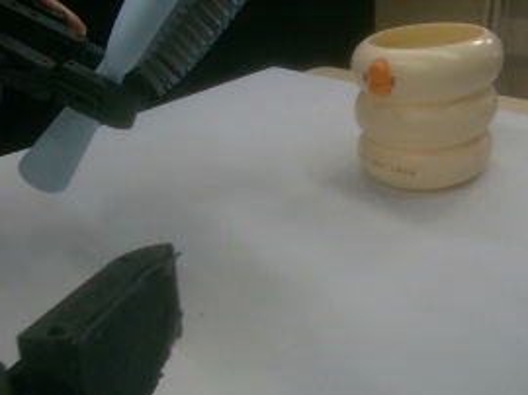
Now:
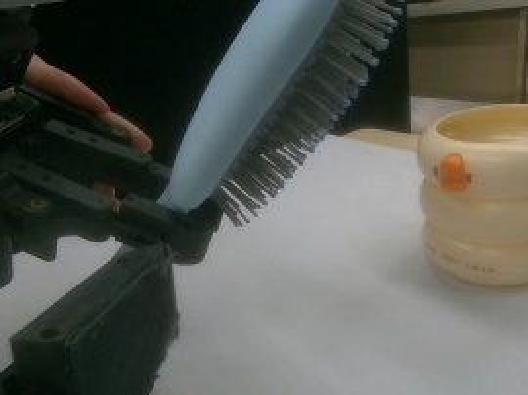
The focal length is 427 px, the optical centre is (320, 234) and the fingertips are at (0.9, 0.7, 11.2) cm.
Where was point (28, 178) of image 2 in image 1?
out of view
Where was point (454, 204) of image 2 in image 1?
[382, 111]
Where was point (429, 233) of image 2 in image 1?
[362, 144]
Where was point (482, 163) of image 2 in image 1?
[404, 67]
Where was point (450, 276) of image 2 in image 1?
[379, 183]
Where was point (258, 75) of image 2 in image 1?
out of view
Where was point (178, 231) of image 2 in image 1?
[112, 96]
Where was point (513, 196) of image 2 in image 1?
[433, 101]
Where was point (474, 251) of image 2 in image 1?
[398, 156]
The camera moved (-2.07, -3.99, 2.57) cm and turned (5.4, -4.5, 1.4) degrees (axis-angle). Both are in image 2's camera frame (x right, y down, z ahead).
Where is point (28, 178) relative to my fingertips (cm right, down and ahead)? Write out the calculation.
In image 1: out of view, so can't triangulate
Estimated depth ≈ 16.7 cm
Right of the camera = (x - centre x) · depth / focal length = (28 - 320) · 16.7 / 427 = -11.4 cm
Down from the camera = (y - centre y) · depth / focal length = (178 - 234) · 16.7 / 427 = -2.2 cm
Offset = (right, down, depth) - fingertips = (-11.4, -2.2, 16.7) - (0.9, 0.7, 11.2) = (-12.3, -2.9, 5.5) cm
Would the fingertips close on that exact spot? no
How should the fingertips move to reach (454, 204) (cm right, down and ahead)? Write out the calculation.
In image 1: (382, 111)
Lens distortion: small
Without the rotation = (382, 111) rotated by (-5.4, 4.5, -1.4) degrees = (412, 150)
Parallax in y = 150 - 204 = -54 px
Pixels from centre = 150 - 234 = -84 px
Depth = (focal length · move down - pixels from centre · move ahead) / parallax = (427 · (-3.99) - (-84) · 2.57) / (-54) = (-1703.73 - (-215.88)) / (-54) = -1487.85 / (-54) = 27.6 cm
Right of the camera = (x - centre x) · depth / focal length = (454 - 320) · 27.6 / 427 = 8.7 cm
Down from the camera = (y - centre y) · depth / focal length = (204 - 234) · 27.6 / 427 = -1.9 cm
Offset = (right, down, depth) - fingertips = (8.7, -1.9, 27.6) - (0.9, 0.7, 11.2) = (7.8, -2.6, 16.4) cm
Would the fingertips close on that exact spot? no
